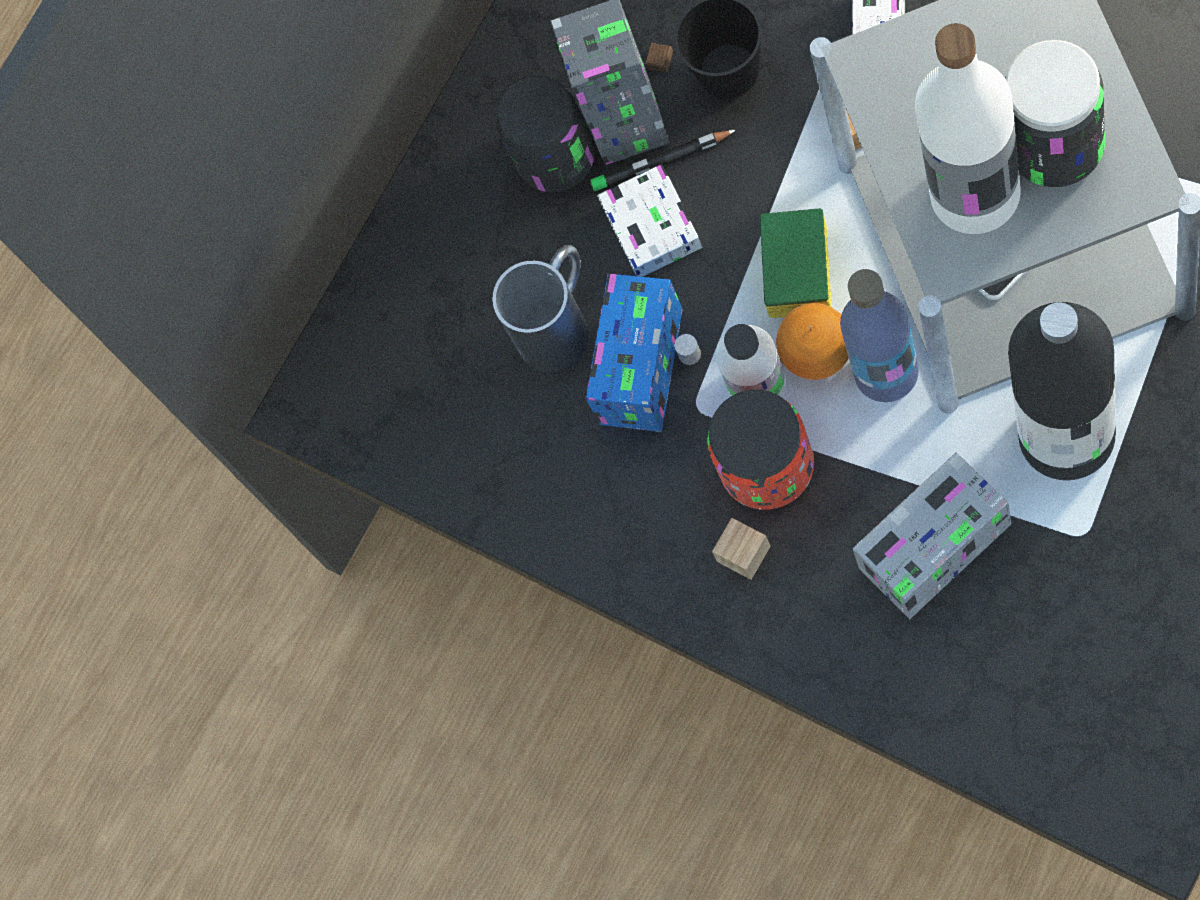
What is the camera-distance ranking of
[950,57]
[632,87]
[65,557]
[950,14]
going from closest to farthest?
[950,57]
[950,14]
[632,87]
[65,557]

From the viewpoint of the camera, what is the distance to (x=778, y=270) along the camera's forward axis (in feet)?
9.090

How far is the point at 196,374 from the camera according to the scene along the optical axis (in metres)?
2.875

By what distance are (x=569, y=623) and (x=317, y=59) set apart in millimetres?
846

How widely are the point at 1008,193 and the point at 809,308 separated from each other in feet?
1.056

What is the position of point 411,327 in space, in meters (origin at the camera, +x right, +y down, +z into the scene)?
(-0.181, -0.117, 2.860)

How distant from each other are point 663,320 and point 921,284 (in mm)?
313

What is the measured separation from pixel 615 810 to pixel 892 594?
2.495 feet

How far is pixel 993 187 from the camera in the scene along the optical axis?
2.423m

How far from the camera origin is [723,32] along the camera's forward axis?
2.868m

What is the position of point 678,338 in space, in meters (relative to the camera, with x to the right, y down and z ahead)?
(0.073, -0.104, 2.781)

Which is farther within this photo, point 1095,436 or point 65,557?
point 65,557

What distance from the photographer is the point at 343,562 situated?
11.322 feet

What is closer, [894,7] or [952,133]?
[952,133]

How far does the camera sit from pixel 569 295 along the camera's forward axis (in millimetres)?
2731

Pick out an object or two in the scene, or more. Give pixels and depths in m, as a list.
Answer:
- cap (687, 349): 2.776 m
- sponge (794, 260): 2.771 m

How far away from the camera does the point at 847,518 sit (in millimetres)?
2731

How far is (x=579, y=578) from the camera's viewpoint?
275.7 cm
